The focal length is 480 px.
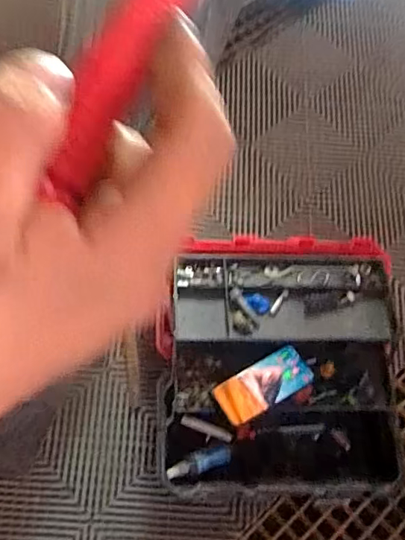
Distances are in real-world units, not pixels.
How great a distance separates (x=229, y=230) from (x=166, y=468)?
537mm

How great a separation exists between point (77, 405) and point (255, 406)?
35.5cm

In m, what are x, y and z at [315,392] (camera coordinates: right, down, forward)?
(0.189, 0.207, 0.811)

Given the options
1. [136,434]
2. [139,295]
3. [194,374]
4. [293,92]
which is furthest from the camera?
[293,92]

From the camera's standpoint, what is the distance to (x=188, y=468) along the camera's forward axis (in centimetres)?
78.7

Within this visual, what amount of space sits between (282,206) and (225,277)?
37.5 centimetres

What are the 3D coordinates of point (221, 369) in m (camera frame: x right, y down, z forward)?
(0.033, 0.169, 0.817)

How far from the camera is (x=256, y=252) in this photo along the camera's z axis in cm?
87.9

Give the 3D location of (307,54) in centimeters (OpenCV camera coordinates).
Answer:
(27.5, -56.5, 133.0)

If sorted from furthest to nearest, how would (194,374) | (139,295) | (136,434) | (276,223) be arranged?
1. (276,223)
2. (136,434)
3. (194,374)
4. (139,295)

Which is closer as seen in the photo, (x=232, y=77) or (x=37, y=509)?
(x=37, y=509)

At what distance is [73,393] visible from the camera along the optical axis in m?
0.910

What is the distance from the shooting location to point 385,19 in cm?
142.7

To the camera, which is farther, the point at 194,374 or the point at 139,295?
the point at 194,374

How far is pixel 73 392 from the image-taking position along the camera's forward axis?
0.911m

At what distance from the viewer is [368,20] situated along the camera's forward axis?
140.5 cm

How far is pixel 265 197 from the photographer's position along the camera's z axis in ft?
3.767

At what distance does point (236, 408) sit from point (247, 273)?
0.233 metres

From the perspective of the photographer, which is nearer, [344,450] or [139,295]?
[139,295]

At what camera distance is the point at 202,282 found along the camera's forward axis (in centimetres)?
82.5

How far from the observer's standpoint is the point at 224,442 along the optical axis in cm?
86.7

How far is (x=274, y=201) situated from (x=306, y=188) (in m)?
0.087

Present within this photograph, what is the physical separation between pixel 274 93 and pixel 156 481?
3.178ft
